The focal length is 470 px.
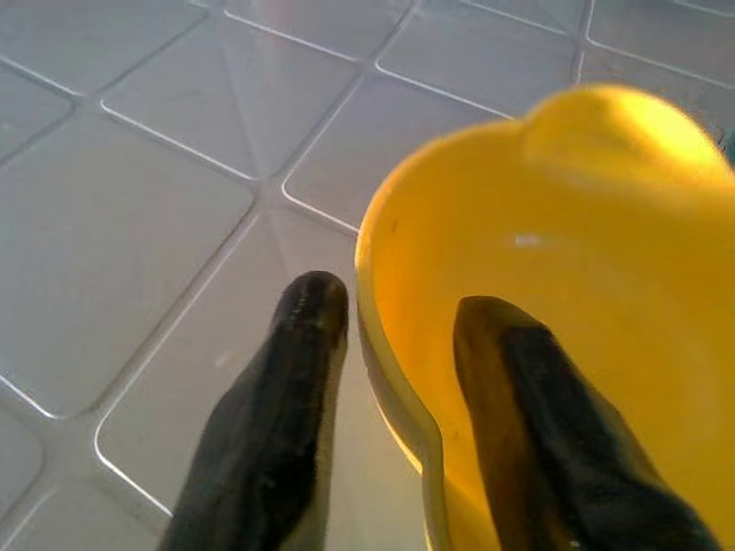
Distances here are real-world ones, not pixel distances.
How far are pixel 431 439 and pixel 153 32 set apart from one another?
0.294 meters

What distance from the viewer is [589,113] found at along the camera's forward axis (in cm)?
13.4

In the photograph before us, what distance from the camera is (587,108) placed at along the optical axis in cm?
13.4

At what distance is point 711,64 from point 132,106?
324mm

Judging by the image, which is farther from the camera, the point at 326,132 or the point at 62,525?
the point at 326,132

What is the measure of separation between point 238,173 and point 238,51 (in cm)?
10.5

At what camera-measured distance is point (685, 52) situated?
28.1 cm

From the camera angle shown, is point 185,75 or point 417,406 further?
point 185,75

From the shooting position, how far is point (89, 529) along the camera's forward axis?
11.7 centimetres

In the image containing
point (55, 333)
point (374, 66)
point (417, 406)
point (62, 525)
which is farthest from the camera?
point (374, 66)

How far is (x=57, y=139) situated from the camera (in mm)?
211

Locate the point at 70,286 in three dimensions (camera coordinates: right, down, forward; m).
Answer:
(-0.104, 0.004, 0.161)

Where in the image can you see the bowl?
(597,264)

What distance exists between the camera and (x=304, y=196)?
193 mm

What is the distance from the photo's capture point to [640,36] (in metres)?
0.290

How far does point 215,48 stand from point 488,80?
6.08 inches

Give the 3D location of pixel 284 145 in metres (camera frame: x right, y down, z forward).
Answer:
(-0.039, -0.059, 0.213)

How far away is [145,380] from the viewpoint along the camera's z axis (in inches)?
5.57
